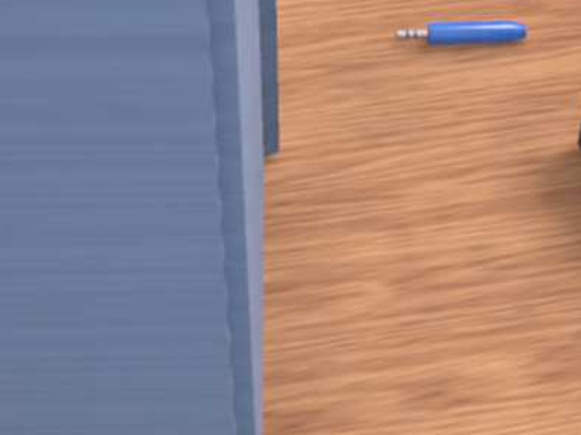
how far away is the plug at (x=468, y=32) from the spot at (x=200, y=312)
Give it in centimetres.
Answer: Around 29.1 centimetres.
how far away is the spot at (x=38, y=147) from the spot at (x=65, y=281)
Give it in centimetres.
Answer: Around 4.4 centimetres.
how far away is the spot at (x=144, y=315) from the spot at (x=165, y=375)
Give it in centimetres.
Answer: Around 2.5 centimetres.
